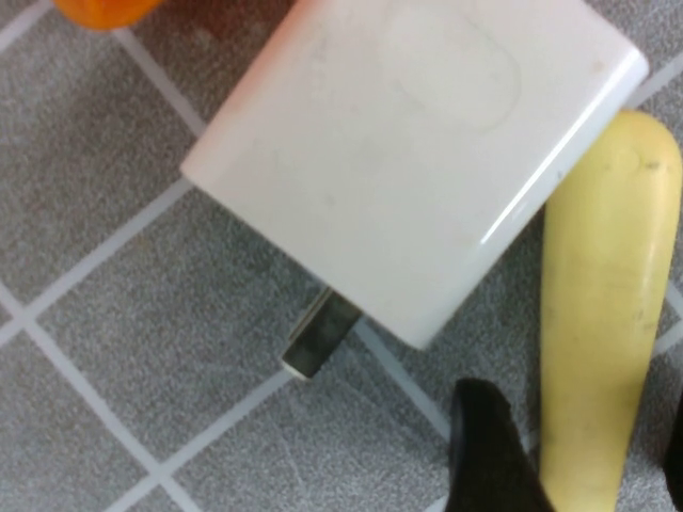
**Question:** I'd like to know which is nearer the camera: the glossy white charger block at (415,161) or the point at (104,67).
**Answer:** The glossy white charger block at (415,161) is in front.

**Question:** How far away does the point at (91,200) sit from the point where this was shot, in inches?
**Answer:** It's 4.6 inches away.

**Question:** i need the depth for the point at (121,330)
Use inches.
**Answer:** The depth is 4.7 inches.

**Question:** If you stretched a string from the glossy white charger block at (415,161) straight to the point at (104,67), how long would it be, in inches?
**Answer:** Around 2.4 inches.

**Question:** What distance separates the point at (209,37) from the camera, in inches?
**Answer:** That's 4.4 inches.

